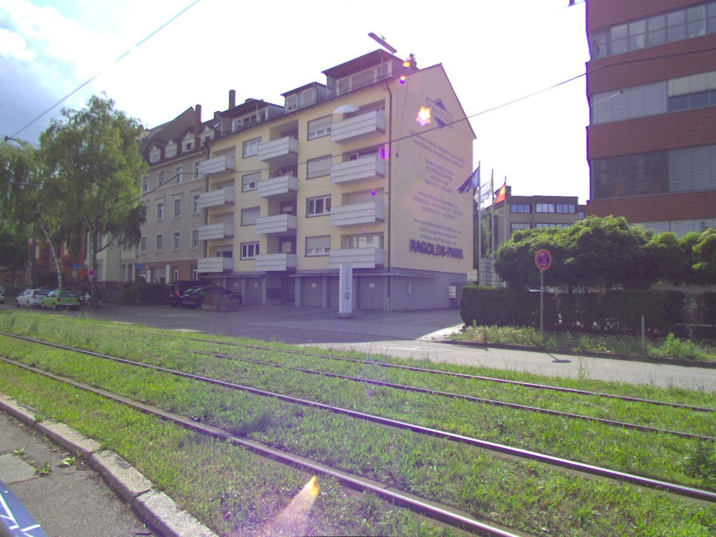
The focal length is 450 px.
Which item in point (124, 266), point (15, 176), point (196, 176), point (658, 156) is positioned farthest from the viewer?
point (124, 266)

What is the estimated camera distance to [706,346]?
1324 centimetres

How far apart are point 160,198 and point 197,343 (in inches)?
1524

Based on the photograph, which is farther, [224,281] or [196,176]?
[196,176]

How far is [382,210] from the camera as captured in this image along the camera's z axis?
28452mm

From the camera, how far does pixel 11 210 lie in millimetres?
34310

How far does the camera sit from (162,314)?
28.9 metres

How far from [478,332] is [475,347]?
1.17 metres

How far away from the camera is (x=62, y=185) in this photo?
1295 inches

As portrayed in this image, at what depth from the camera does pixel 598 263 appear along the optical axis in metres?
14.9

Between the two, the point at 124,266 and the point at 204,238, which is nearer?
the point at 204,238

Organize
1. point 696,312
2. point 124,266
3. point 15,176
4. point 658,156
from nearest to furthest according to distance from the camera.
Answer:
1. point 696,312
2. point 658,156
3. point 15,176
4. point 124,266

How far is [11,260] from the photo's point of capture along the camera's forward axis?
77.0m

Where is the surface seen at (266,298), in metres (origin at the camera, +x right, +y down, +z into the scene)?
(-7.23, 2.31, 35.07)

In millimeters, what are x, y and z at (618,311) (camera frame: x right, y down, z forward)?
(8770, 1415, 15241)

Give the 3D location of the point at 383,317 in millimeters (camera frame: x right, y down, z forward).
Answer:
(1451, 2678, 25273)

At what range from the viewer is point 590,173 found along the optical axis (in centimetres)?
2959

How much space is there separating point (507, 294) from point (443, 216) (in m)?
16.7

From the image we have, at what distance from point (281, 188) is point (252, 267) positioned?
715 centimetres

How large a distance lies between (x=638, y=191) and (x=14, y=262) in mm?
92452

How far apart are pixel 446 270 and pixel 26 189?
31.5 metres

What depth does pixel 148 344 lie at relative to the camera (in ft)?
34.9
